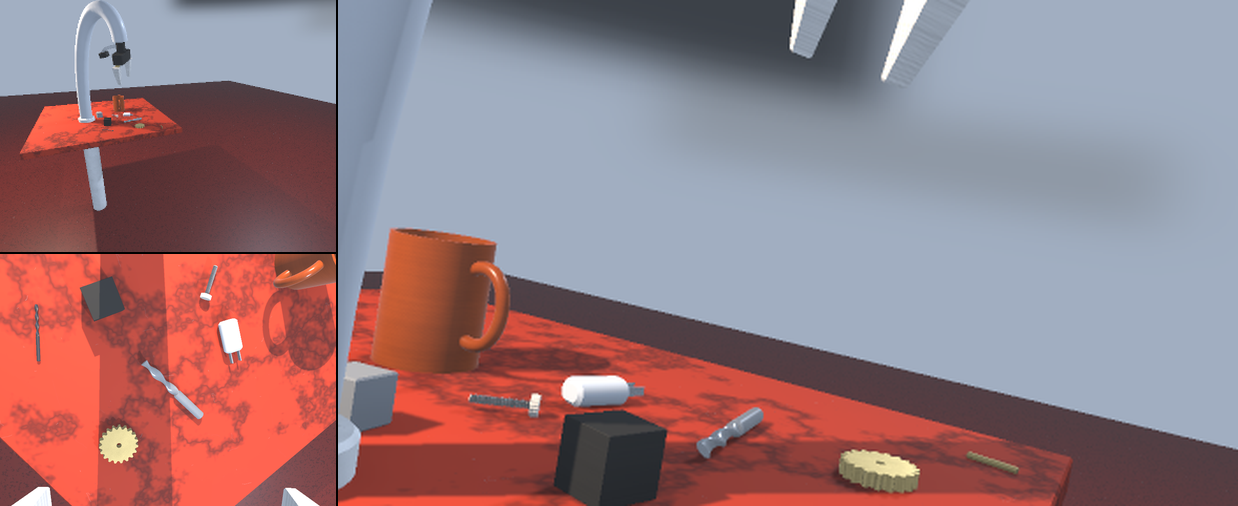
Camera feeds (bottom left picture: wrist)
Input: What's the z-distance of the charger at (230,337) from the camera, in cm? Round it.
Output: 37 centimeters
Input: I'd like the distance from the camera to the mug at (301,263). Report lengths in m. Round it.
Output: 0.34 meters
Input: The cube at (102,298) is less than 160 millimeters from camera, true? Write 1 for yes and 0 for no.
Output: 0
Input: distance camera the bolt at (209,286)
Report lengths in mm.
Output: 354 millimeters
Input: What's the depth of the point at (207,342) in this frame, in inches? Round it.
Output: 15 inches
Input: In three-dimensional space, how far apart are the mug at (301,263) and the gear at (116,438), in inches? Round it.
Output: 12 inches
